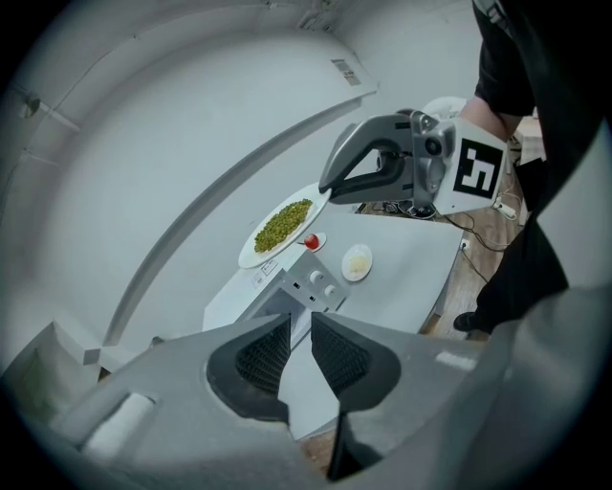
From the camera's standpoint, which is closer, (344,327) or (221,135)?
(344,327)

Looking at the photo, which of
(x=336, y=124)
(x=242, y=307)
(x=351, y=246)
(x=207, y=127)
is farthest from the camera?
(x=336, y=124)

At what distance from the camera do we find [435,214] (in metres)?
1.25

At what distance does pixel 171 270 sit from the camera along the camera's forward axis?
3.582 ft

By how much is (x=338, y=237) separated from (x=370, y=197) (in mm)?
612

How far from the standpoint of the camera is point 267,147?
1.35 m

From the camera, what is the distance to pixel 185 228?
3.652 feet

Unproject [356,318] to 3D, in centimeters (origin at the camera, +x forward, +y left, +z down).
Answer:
(40.8, -16.7, 23.8)

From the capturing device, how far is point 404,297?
1.168 feet

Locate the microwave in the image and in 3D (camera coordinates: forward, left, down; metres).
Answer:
(308, 287), at (0.386, -0.015, 0.124)

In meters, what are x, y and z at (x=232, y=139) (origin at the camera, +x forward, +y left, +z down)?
(1.056, 0.624, -0.922)

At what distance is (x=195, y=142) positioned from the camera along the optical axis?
90.9cm

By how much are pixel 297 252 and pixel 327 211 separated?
1.58 meters

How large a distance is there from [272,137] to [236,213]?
2.735 ft

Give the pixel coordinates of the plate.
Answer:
[300,232]

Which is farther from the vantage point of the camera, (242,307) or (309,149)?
(309,149)

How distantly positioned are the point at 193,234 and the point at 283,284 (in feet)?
4.13

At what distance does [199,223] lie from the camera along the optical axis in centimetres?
117.2

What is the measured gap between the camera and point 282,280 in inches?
14.75
